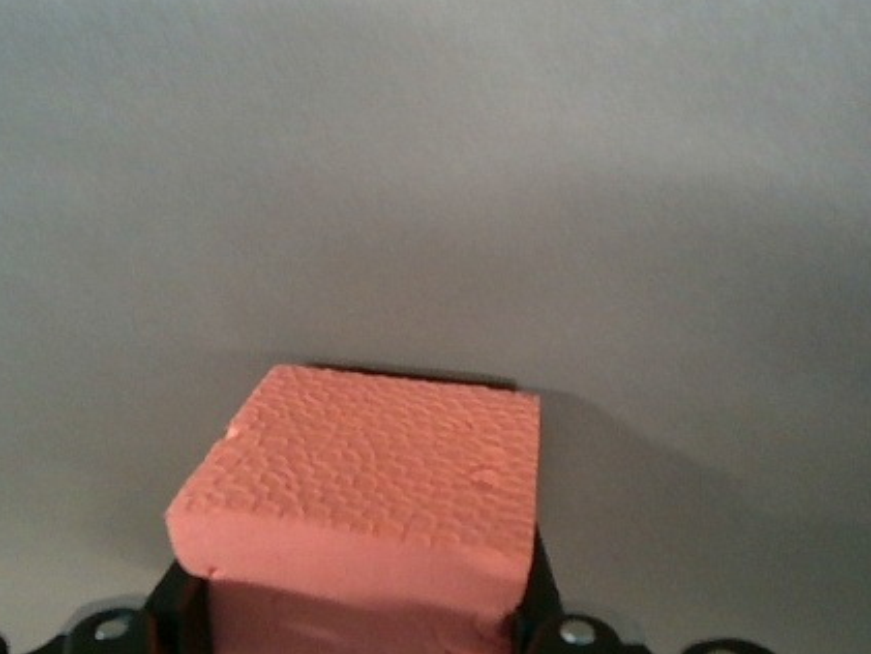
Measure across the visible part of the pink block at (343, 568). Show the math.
Real size: about 5.6 cm
Endpoints: (185, 568), (528, 568)
Size in the image = 528 - 185 = 343 px
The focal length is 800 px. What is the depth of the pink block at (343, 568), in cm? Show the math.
Depth = focal length * real size / size in the image = 800 * 5.6 / 343 = 13.1 cm
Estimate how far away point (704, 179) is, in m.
0.167
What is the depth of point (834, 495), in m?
0.184
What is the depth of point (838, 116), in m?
0.160
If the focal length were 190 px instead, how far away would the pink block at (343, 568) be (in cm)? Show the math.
Depth = focal length * real size / size in the image = 190 * 5.6 / 343 = 3.1 cm
